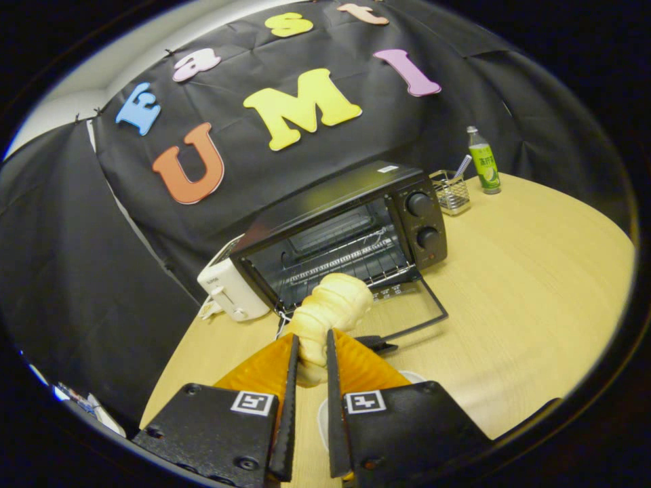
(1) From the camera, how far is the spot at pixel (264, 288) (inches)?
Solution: approximately 14.0 in
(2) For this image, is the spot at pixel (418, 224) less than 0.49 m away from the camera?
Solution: yes
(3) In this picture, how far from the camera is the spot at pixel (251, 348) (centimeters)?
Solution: approximately 35.6 cm
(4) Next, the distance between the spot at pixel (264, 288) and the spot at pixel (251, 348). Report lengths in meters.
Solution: approximately 0.143 m
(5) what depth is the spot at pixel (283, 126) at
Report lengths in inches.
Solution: approximately 25.2 in
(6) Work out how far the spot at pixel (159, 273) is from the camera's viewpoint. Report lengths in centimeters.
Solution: approximately 74.7 cm
